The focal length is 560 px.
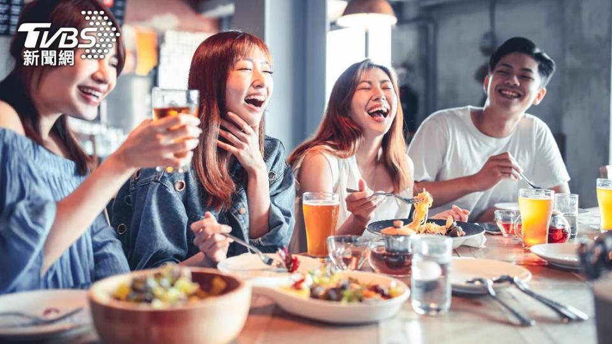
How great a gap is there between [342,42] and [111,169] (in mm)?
5111

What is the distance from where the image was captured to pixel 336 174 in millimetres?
2475

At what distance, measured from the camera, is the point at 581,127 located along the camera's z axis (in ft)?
17.9

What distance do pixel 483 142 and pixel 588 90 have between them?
267 centimetres

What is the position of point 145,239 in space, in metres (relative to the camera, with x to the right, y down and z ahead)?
(-0.51, 0.21, 1.76)

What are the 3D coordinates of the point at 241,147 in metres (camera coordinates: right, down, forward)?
(-0.22, -0.08, 1.88)

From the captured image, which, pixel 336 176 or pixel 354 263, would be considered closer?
pixel 354 263

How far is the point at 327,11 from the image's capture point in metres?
3.89

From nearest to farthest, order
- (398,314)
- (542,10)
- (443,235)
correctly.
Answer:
(398,314)
(443,235)
(542,10)

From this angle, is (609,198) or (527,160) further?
(527,160)

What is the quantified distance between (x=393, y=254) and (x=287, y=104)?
2752 millimetres

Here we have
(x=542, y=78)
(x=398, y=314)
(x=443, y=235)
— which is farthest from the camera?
(x=542, y=78)

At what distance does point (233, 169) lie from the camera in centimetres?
203

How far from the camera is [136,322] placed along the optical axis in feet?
2.77

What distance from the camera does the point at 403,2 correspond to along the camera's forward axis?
7.49 metres

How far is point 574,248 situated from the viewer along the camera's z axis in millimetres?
1646

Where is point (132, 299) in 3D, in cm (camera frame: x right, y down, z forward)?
(-28, 21, 90)

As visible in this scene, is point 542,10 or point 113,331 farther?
point 542,10

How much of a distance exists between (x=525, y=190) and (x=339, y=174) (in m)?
0.85

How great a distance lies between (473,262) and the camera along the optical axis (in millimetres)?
1452

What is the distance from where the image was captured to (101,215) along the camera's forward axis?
1.61 meters

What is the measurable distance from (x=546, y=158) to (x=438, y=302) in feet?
8.16

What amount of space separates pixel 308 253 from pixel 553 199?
0.86 meters
